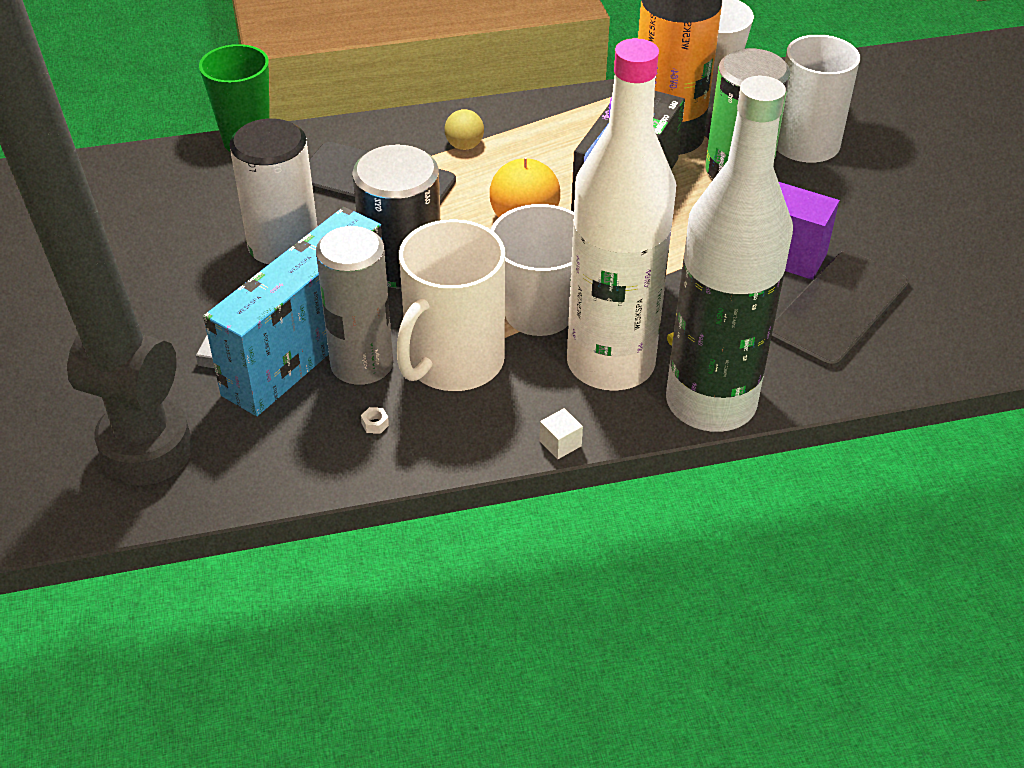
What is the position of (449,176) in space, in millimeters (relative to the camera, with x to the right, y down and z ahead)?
(-61, -203, 1298)

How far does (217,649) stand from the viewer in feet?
6.60

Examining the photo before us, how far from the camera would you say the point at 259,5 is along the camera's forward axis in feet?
8.30

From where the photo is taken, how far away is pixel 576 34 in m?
2.52

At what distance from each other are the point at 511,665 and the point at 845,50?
1.07 metres

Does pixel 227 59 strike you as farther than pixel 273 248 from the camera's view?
Yes

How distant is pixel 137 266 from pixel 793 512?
131.9 cm

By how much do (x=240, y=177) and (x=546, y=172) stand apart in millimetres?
277

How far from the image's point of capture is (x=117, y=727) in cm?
192.0

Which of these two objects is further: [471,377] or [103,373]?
[471,377]

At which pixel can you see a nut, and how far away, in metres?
(372, 415), 1.081 metres

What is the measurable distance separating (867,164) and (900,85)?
0.508 feet

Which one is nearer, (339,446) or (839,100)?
(339,446)

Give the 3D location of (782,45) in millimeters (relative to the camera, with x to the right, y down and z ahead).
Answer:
(654, -818, 3206)

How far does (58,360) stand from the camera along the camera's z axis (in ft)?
3.71

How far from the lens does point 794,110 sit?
1299mm

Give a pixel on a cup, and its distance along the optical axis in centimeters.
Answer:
(537, 247), 116.5 centimeters

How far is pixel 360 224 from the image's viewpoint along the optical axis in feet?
3.66

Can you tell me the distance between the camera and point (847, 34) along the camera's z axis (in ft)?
10.64
